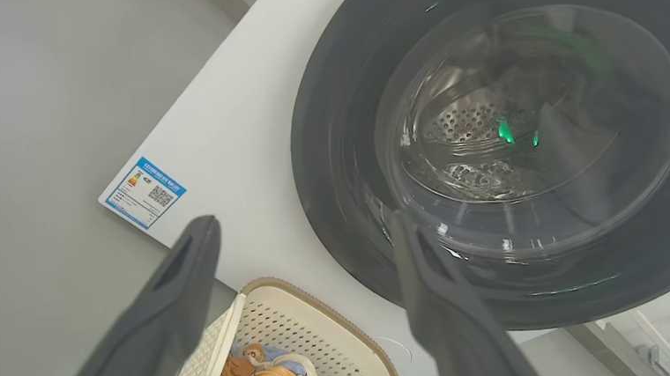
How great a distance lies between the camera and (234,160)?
49.6 cm

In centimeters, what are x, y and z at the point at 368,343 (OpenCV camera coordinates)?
(4.6, 21.9, 64.0)

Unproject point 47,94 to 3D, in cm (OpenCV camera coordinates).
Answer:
(-42.4, -13.6, 61.2)

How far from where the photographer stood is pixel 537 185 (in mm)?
539

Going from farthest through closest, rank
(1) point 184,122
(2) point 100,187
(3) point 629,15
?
1. (2) point 100,187
2. (1) point 184,122
3. (3) point 629,15

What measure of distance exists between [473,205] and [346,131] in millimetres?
219

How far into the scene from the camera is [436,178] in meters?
0.548

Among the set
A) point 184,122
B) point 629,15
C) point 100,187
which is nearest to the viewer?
point 629,15

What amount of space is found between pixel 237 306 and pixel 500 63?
1.271 ft

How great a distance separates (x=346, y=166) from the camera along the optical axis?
46.0 cm

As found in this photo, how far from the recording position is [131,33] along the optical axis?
0.806 m

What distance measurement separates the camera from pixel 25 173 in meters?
0.531

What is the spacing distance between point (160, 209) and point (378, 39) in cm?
35.7

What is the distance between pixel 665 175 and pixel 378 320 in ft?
1.326

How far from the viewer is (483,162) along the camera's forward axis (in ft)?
1.760

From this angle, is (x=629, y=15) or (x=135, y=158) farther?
(x=135, y=158)

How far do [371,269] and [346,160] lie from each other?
0.155 meters

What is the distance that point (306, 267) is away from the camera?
1.972 ft

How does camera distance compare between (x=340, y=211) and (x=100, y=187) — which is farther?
(x=100, y=187)

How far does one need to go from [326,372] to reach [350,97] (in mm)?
433

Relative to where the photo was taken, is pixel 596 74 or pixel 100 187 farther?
pixel 100 187

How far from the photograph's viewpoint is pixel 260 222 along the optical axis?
0.554 m

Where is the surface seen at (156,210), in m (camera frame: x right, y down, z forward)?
(-0.230, 0.029, 0.557)
